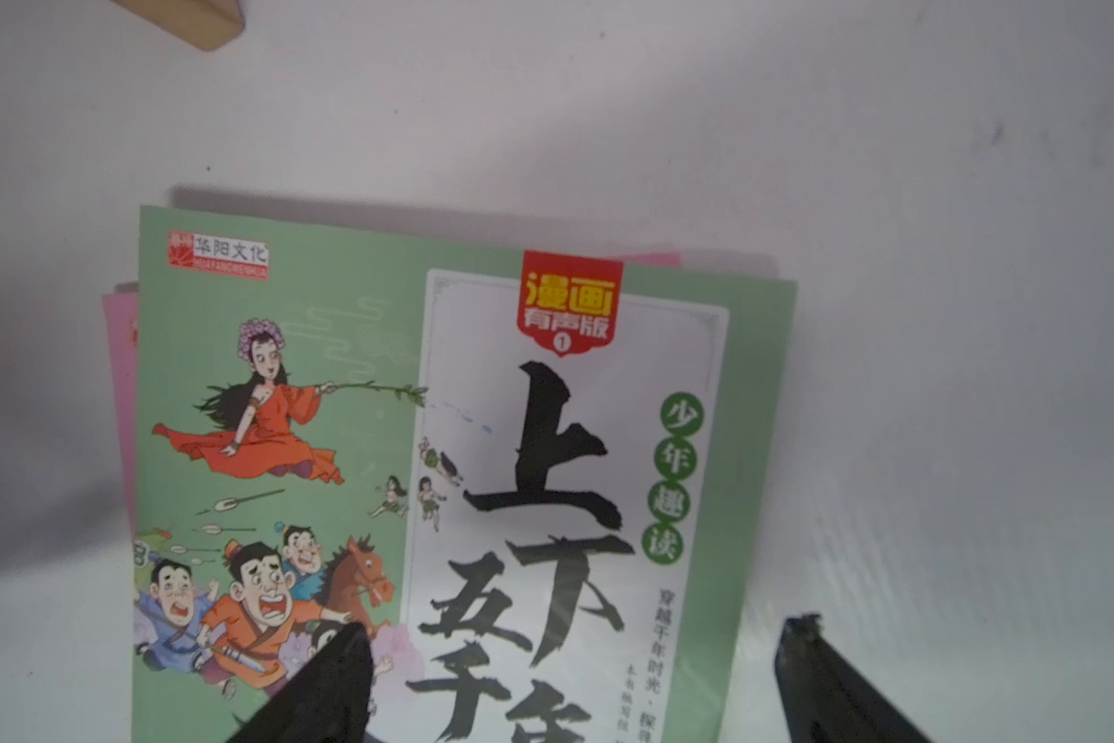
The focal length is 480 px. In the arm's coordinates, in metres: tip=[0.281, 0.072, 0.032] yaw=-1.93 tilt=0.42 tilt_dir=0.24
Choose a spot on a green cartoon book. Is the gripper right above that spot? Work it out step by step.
Green cartoon book: pixel (454, 440)
Going straight down, the gripper lands at: (597, 581)
Offset right in the picture: about -0.037 m
Offset up in the picture: about 0.031 m
Picture right, in the arm's axes = (cos(yaw), sin(yaw)) = (cos(-1.93), sin(-1.93)) = (-0.352, -0.936)
Picture up, in the arm's axes = (-sin(yaw), cos(yaw)) = (0.936, -0.352)
Move = offset right * picture right + offset up * picture up = -0.037 * (-0.352, -0.936) + 0.031 * (0.936, -0.352) = (0.042, 0.024) m
Goal = tip + move = (0.281, 0.072) + (0.042, 0.024) = (0.323, 0.096) m
Length of the move = sqrt(0.042^2 + 0.024^2) = 0.048 m
Lined up (within 0.02 m)? 0.048 >= 0.02, so no
